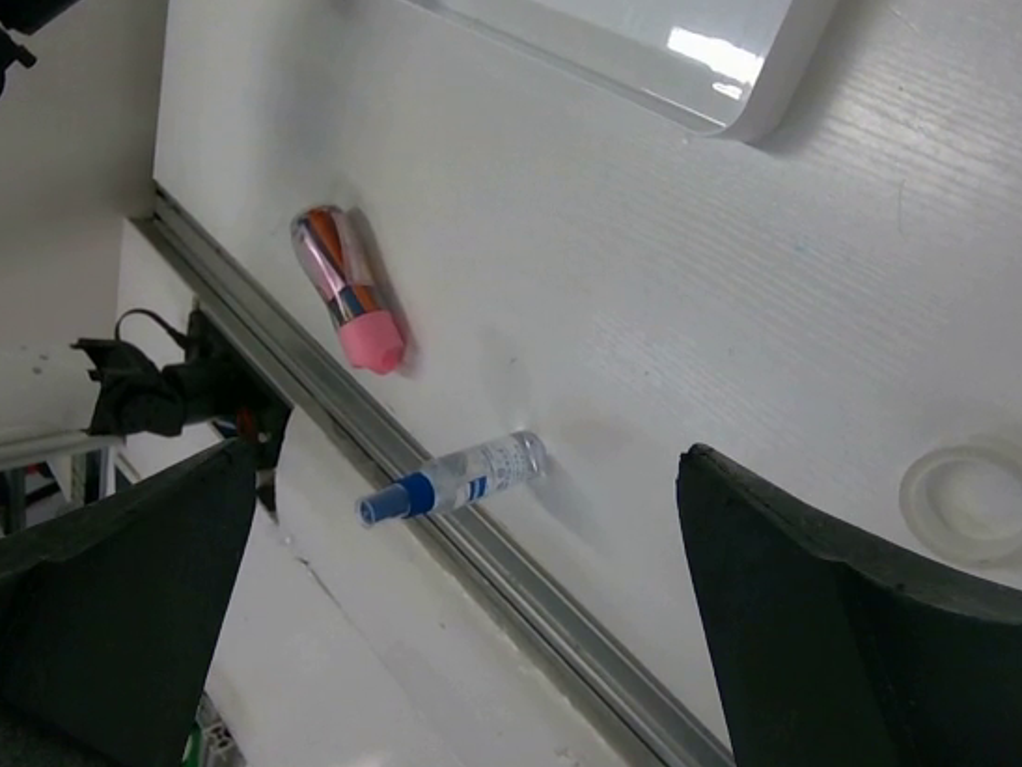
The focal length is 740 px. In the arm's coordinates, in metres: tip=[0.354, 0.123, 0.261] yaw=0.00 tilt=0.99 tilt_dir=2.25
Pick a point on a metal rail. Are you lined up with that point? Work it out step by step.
Metal rail: pixel (495, 566)
Going straight down, the gripper lands at: (860, 343)
Error right in the picture: about -0.234 m
Error up in the picture: about -0.183 m
Picture right, in the arm's axes = (cos(yaw), sin(yaw)) = (cos(0.00), sin(0.00)) = (1.000, 0.000)
Picture up, in the arm's axes = (-sin(yaw), cos(yaw)) = (0.000, 1.000)
Move = error right * picture right + error up * picture up = -0.234 * (1.000, 0.000) + (-0.183) * (0.000, 1.000) = (-0.234, -0.183) m
Goal = tip + move = (0.354, 0.123) + (-0.234, -0.183) = (0.120, -0.060) m
Length of the move = sqrt((-0.234)^2 + (-0.183)^2) = 0.297 m
Lined up (within 0.02 m)? 0.297 >= 0.02, so no
